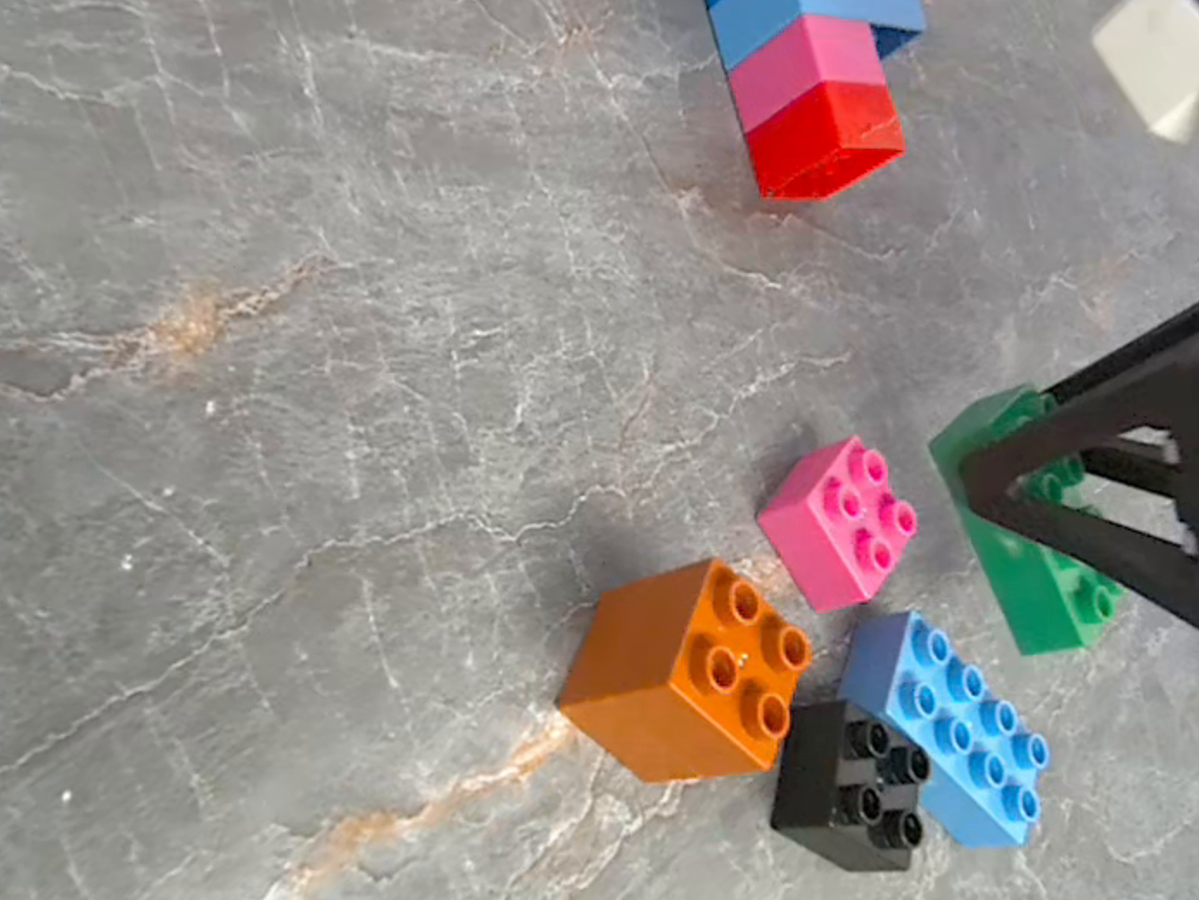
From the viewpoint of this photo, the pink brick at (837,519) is 30.6 cm away.
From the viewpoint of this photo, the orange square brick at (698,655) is 24.3 cm away.
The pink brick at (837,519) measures 3.6 cm across.
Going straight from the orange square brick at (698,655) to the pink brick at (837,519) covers 8.3 cm.
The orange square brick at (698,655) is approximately 4.7 cm in width.
